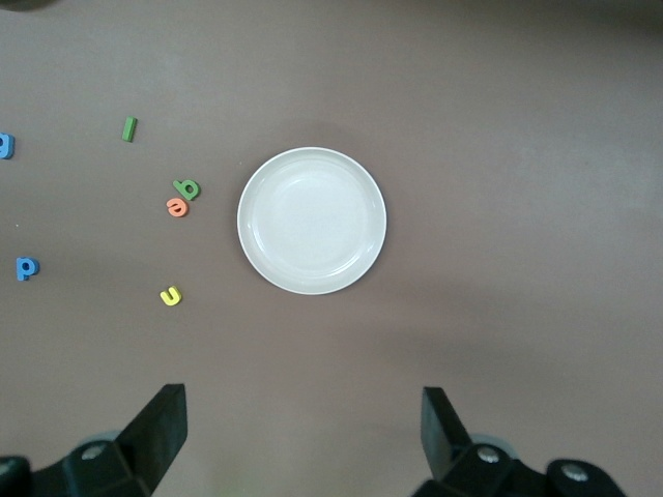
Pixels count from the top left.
The beige plate at (311, 220) closer than 80 centimetres to the lens? Answer yes or no.
Answer: yes
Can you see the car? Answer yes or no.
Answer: no
